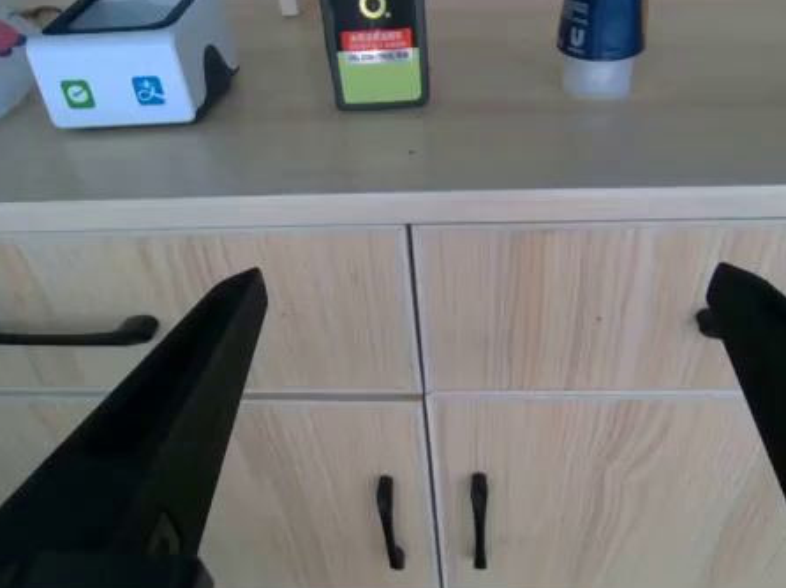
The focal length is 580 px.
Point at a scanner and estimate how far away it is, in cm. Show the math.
Location: (126, 71)
Edges: (29, 63), (235, 52)
Span in the image = sqrt((235 - 29)**2 + (63 - 52)**2) = 206 px
Actual span ~ 13.1 cm
Depth = focal length * actual span / span in the image = 580 * 13.1 / 206 = 36.9 cm
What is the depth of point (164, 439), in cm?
7.6
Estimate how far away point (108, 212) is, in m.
0.295
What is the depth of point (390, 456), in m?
0.445
